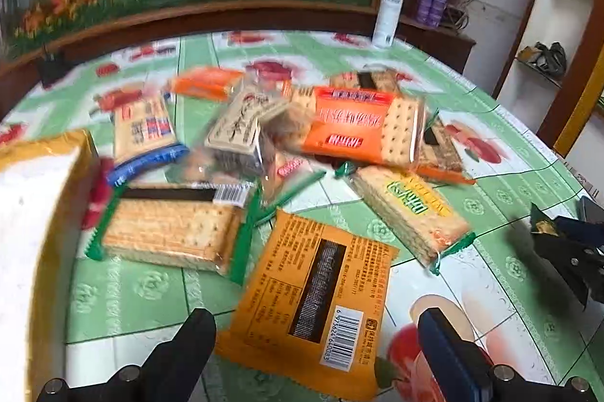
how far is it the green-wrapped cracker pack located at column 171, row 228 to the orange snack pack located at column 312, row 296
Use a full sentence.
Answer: The estimated distance from the orange snack pack located at column 312, row 296 to the green-wrapped cracker pack located at column 171, row 228 is 0.080 m.
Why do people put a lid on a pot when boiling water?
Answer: To keep heat in so it boils faster
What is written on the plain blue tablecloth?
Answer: The tablecloth isn't plain blue; it's green and white with fruit prints.
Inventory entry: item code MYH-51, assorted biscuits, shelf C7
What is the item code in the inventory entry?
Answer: MYH-51
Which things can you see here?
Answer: Packaged crackers and snacks, a patterned tablecloth, a white container, black gripper fingers
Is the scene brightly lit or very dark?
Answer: Brightly lit
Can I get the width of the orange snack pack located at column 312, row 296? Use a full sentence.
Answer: In reality, the orange snack pack located at column 312, row 296 is 0.067 m wide.
